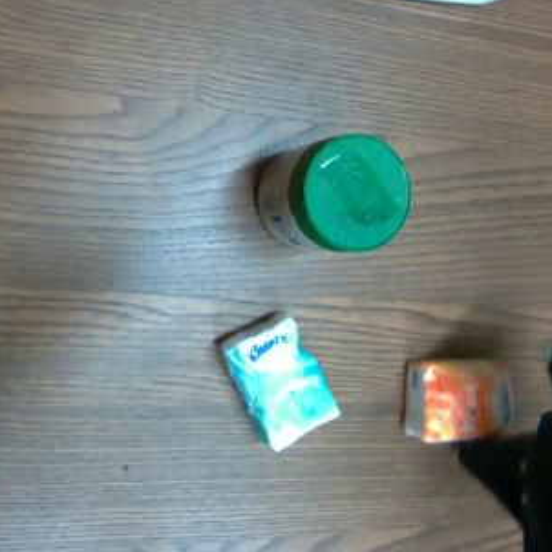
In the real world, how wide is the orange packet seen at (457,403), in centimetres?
5.3 centimetres
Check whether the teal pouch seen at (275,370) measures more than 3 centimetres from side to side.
yes
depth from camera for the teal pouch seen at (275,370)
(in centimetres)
36.9 centimetres
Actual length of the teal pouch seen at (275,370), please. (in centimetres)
7.6 centimetres
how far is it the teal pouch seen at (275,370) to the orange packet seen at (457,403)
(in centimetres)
13.7 centimetres
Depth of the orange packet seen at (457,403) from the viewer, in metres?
0.407 metres
